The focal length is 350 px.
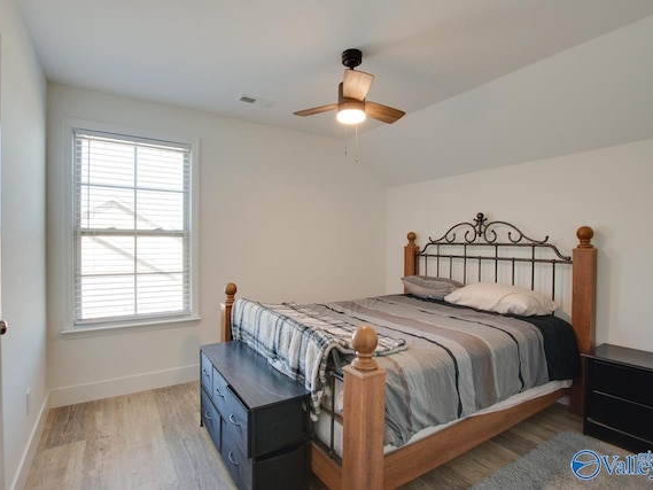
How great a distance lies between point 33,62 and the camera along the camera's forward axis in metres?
2.20

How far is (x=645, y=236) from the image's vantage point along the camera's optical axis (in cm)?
256

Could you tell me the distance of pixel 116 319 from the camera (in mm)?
2959

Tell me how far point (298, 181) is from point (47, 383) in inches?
114

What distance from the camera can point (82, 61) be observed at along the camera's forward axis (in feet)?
7.86

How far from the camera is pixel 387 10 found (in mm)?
1903

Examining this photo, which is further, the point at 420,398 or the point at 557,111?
the point at 557,111

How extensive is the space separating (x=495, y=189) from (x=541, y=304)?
3.99 ft

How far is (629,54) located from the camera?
2153 mm

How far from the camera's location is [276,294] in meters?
3.76

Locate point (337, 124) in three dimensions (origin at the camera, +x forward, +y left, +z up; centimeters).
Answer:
(371, -12, 129)

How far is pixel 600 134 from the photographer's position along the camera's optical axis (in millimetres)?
2698

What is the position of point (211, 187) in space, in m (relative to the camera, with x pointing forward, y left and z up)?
(3.37, 1.13, 0.56)

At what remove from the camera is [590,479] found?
203 cm

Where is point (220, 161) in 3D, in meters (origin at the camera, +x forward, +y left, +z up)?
(3.42, 1.05, 0.83)

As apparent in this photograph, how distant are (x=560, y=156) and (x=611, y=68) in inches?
33.6

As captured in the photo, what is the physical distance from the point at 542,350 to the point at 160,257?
318 cm

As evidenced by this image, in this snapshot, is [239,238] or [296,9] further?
[239,238]

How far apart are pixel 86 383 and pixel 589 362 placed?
3857 millimetres

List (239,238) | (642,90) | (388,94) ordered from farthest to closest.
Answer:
(239,238) > (388,94) > (642,90)

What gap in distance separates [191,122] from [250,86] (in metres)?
0.83

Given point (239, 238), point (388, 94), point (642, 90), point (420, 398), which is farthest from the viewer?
point (239, 238)

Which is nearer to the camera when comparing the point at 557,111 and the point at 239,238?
the point at 557,111
